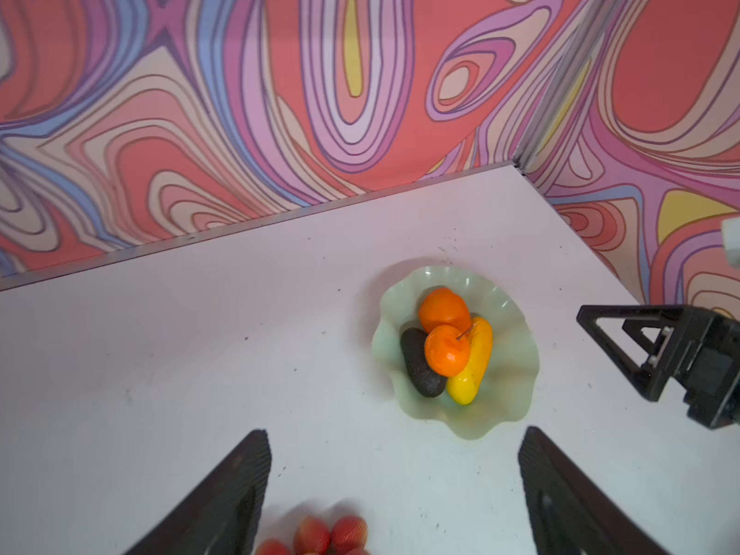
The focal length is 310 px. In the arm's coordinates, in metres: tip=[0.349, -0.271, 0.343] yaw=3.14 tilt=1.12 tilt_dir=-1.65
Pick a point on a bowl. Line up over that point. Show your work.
Bowl: at (503, 399)
Spot straight below the gripper: (341, 504)
Gap right in the image ≈ 0.202 m
Gap up in the image ≈ 0.104 m
Image right, in the arm's axes = (cos(yaw), sin(yaw)) = (cos(3.14), sin(3.14)) = (-1.000, 0.002)
Image up, in the arm's axes = (-sin(yaw), cos(yaw)) = (-0.002, -1.000)
Move = gap right × image right + gap up × image up = 0.202 × (-1.000, 0.002) + 0.104 × (-0.002, -1.000) = (-0.202, -0.104) m
New position = tip + move = (0.349, -0.271) + (-0.202, -0.104) = (0.147, -0.375) m
Distance to move = √((-0.202)² + (-0.104)²) = 0.227 m
Already lined up (within 0.02 m)? 0.227 ≥ 0.02, so no
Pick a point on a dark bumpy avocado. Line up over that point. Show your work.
Dark bumpy avocado: at (429, 382)
Spot straight below the gripper: (341, 504)
Gap right in the image ≈ 0.100 m
Gap up in the image ≈ 0.118 m
Image right, in the arm's axes = (cos(yaw), sin(yaw)) = (cos(3.14), sin(3.14)) = (-1.000, 0.002)
Image up, in the arm's axes = (-sin(yaw), cos(yaw)) = (-0.002, -1.000)
Move = gap right × image right + gap up × image up = 0.100 × (-1.000, 0.002) + 0.118 × (-0.002, -1.000) = (-0.100, -0.118) m
New position = tip + move = (0.349, -0.271) + (-0.100, -0.118) = (0.249, -0.389) m
Distance to move = √((-0.100)² + (-0.118)²) = 0.155 m
Already lined up (within 0.02 m)? 0.155 ≥ 0.02, so no
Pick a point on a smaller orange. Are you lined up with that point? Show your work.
Smaller orange: at (448, 349)
Spot straight below the gripper: (341, 504)
Gap right in the image ≈ 0.112 m
Gap up in the image ≈ 0.140 m
Image right, in the arm's axes = (cos(yaw), sin(yaw)) = (cos(3.14), sin(3.14)) = (-1.000, 0.002)
Image up, in the arm's axes = (-sin(yaw), cos(yaw)) = (-0.002, -1.000)
Move = gap right × image right + gap up × image up = 0.112 × (-1.000, 0.002) + 0.140 × (-0.002, -1.000) = (-0.112, -0.140) m
New position = tip + move = (0.349, -0.271) + (-0.112, -0.140) = (0.237, -0.411) m
Distance to move = √((-0.112)² + (-0.140)²) = 0.179 m
Lined up (within 0.02 m)? 0.179 ≥ 0.02, so no
